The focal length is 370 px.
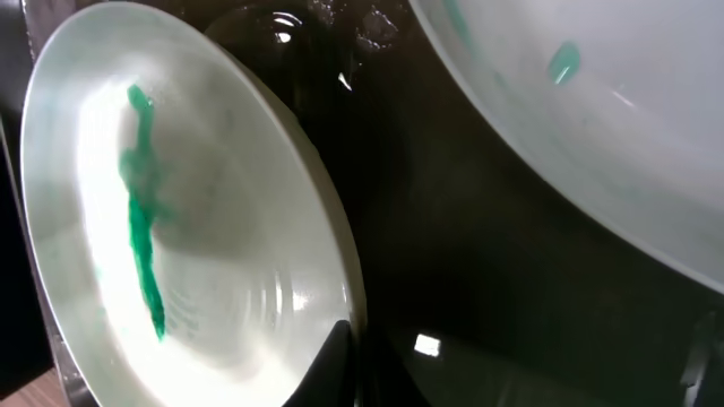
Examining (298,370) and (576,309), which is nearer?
(576,309)

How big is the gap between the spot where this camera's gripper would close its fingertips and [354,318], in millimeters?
8

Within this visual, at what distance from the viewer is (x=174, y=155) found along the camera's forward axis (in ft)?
0.457

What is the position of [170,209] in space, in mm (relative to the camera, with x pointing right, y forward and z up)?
(-76, 147, -3)

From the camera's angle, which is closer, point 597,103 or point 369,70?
point 597,103

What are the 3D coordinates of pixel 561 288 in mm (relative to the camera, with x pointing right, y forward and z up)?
(46, 82, -20)

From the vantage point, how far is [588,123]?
0.072 m

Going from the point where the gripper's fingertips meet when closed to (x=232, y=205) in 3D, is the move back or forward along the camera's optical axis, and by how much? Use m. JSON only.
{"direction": "forward", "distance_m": 0.035}

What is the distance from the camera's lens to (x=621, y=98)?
6.6 centimetres

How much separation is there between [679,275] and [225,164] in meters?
0.126

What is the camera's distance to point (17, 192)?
21.4 cm

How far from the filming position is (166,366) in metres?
0.164

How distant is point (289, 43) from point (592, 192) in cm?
8.8

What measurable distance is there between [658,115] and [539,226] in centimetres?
3.0

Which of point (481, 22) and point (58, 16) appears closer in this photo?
point (481, 22)

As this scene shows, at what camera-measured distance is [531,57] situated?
7.6cm

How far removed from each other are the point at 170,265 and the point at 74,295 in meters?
0.068

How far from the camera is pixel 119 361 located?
0.173 meters

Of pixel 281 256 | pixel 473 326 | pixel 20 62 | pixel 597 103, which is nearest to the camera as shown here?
pixel 597 103

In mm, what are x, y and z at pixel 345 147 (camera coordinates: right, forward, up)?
(-4, 104, 15)

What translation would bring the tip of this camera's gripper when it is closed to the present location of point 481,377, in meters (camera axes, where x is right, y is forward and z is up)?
(0.032, 0.001, -0.011)

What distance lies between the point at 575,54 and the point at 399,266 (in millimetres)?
64

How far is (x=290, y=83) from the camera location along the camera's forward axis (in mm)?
110

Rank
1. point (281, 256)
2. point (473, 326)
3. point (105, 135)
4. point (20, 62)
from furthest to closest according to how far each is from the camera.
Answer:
1. point (20, 62)
2. point (105, 135)
3. point (281, 256)
4. point (473, 326)

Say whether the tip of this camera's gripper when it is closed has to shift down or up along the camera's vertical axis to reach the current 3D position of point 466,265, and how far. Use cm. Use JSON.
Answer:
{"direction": "up", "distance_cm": 1.9}

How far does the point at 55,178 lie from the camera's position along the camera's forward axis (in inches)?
6.83

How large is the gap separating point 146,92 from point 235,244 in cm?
6.8
